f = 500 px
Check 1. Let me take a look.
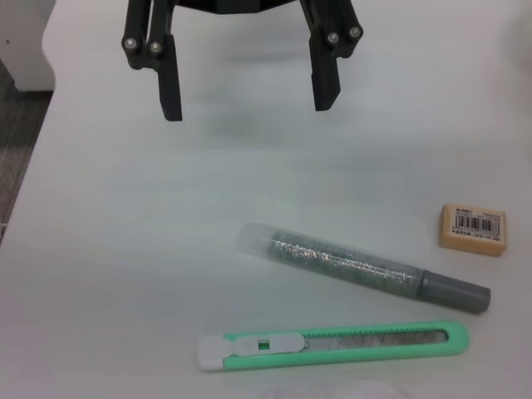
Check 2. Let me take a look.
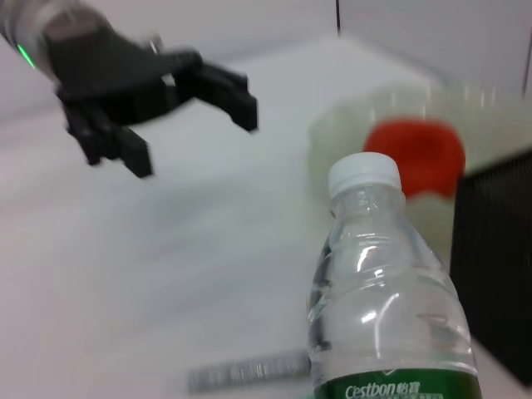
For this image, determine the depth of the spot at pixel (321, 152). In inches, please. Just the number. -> 19.6
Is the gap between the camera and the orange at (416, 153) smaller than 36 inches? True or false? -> True.
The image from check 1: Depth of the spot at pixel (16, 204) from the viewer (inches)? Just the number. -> 11.9
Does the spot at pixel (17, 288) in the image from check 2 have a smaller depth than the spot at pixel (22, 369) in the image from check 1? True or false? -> False.
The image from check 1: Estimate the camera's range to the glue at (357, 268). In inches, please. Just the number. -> 10.2
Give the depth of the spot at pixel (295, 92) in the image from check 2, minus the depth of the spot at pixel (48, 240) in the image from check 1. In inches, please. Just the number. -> 20.0
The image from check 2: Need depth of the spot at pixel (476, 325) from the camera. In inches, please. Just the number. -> 12.7
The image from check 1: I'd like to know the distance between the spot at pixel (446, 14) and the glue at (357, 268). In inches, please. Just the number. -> 9.2
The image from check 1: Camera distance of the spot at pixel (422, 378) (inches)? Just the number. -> 9.3
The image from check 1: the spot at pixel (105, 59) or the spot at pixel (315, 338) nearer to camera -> spot at pixel (315, 338)
